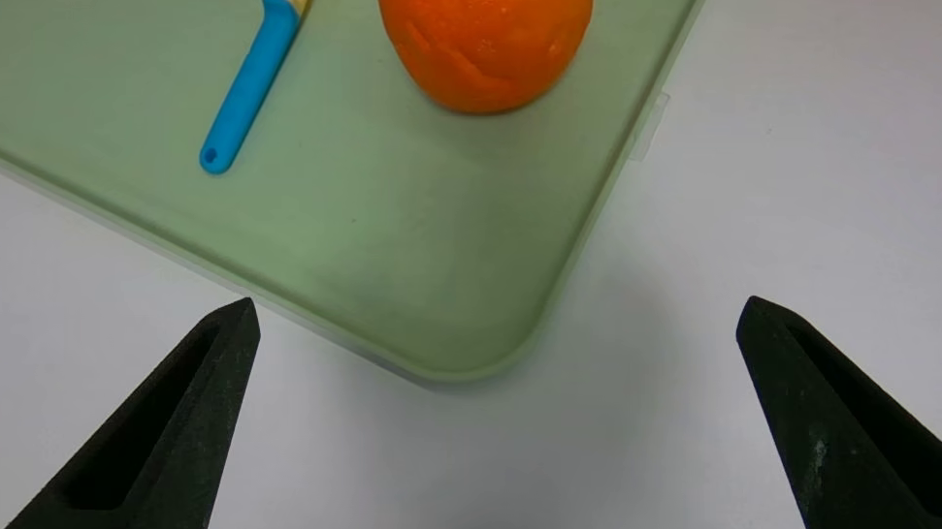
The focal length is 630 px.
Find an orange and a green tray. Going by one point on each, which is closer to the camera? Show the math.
Orange: pixel (486, 44), depth ≈ 19.6 cm
Green tray: pixel (395, 213), depth ≈ 24.9 cm
Compare the depths: 19.6 < 24.9
Closer: orange
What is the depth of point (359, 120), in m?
0.260
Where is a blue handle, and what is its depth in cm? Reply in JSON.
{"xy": [278, 27], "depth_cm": 26.3}
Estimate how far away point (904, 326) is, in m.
0.210
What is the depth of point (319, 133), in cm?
26.2
